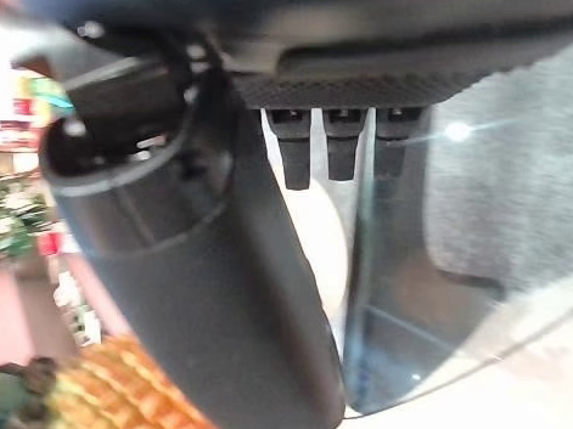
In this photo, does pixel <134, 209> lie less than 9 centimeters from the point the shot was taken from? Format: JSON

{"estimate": true}

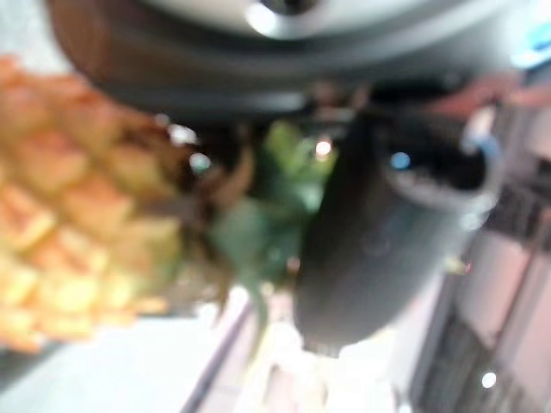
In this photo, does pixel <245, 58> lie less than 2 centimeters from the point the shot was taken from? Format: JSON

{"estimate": false}

